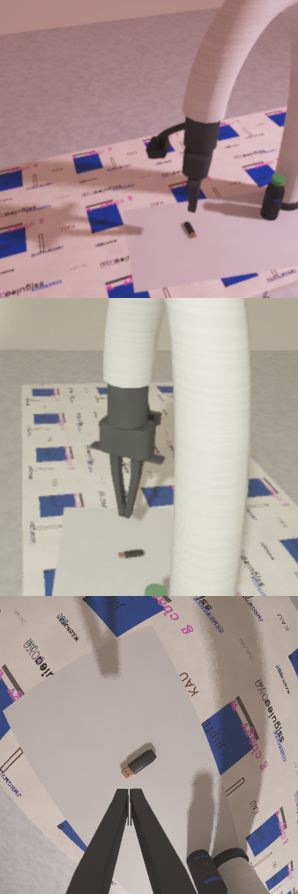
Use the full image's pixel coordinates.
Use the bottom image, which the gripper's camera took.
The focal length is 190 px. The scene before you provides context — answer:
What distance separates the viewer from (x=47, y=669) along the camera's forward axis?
209 mm

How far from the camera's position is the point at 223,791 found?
27.2cm

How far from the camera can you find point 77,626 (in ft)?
0.667

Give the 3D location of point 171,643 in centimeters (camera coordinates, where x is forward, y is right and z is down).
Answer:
(22.3, 3.1, -13.0)

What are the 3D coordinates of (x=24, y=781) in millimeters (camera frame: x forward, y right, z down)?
(232, -179, 52)

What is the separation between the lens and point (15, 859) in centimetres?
112.3

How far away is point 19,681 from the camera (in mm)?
206

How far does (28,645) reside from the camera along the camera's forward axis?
19.8cm

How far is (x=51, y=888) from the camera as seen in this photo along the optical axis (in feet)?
3.997

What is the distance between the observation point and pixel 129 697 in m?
0.230

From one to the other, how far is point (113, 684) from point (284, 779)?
32.7 cm

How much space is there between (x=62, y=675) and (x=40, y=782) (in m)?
0.149

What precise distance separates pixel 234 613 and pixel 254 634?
4.3cm

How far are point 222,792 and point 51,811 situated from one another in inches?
10.16

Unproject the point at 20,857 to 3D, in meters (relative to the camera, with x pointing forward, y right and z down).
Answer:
(1.124, -1.035, 0.922)

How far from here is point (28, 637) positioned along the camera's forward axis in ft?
0.642
